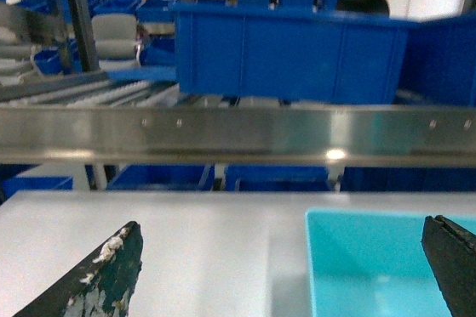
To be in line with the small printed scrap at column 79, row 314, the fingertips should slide 4.5cm to the left.
